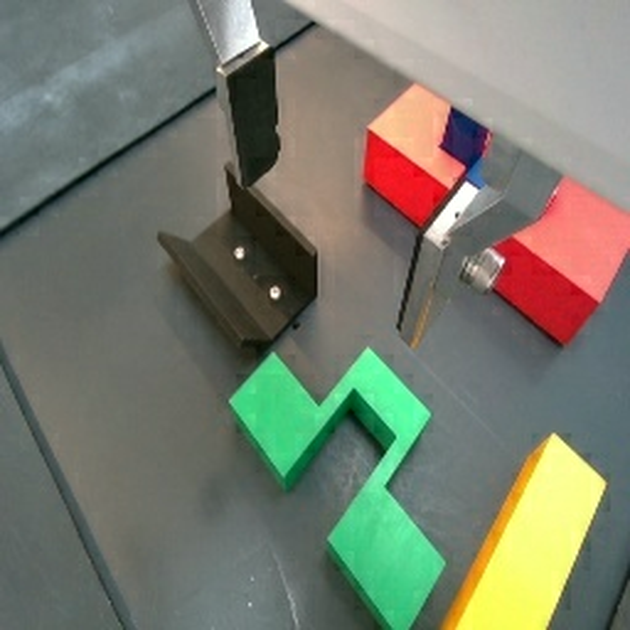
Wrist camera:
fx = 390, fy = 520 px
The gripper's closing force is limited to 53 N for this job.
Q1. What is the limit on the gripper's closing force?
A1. 53 N

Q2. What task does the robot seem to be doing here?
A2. It seems to be picking up or arranging colored blocks on a dark surface.

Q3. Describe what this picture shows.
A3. Gripper fingers reach over a dark surface holding a green angular block, a yellow bar, a red block with a blue piece by it, and a black V-shaped holder with two screws.

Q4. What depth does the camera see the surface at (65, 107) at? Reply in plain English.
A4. The camera is separated from the surface at (65, 107) by 16.3 inches.

